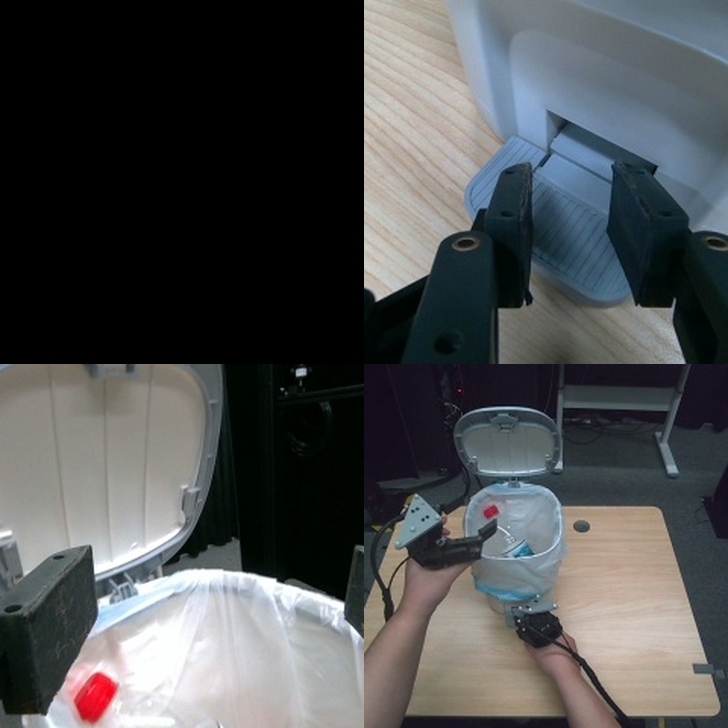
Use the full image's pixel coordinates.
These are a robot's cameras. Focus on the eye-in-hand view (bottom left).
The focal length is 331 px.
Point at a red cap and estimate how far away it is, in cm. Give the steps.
Pixel: (96, 697)
Edges: (82, 689), (107, 705)
Span in pixels = √((107 - 82)² + (705 - 689)²) = 30 px
Real span ≈ 2.2 cm
Distance = focal length · real span / span in pixels = 331 · 2.2 / 30 = 24.3 cm
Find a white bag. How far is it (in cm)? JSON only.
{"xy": [263, 637], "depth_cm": 27.8}
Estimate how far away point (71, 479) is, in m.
0.212
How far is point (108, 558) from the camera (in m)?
0.263
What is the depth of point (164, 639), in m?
0.284
